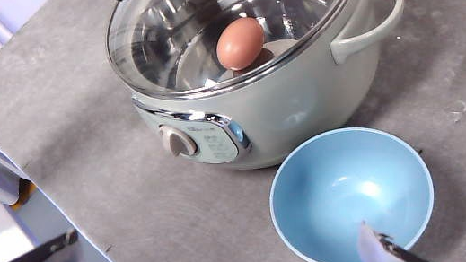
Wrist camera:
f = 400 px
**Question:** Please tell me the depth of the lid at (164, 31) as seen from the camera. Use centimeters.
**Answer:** 45.3 centimeters

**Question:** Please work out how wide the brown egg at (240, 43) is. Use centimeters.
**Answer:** 5.5 centimeters

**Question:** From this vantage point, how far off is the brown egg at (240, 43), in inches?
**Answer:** 15.8 inches

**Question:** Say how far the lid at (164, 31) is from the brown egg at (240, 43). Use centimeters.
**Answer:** 10.2 centimeters

